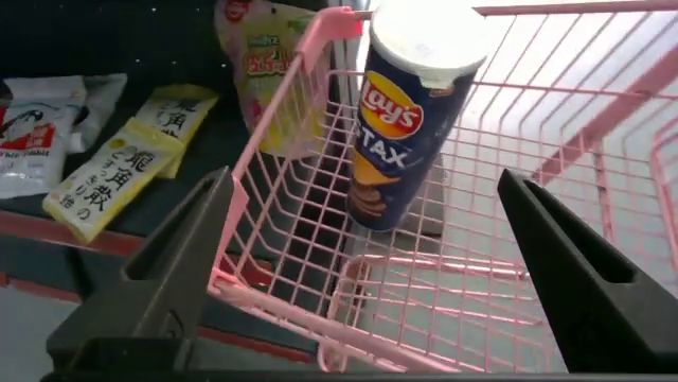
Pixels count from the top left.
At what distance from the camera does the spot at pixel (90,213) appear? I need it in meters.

Somewhere near 0.491 meters.

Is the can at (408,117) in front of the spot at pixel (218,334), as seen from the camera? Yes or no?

yes

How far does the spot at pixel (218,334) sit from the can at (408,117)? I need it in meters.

Looks like 0.773 meters.

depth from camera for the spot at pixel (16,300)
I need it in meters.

Roughly 1.008 meters.

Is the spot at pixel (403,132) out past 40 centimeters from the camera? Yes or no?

no

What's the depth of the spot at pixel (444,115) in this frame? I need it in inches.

Close to 8.5 inches.

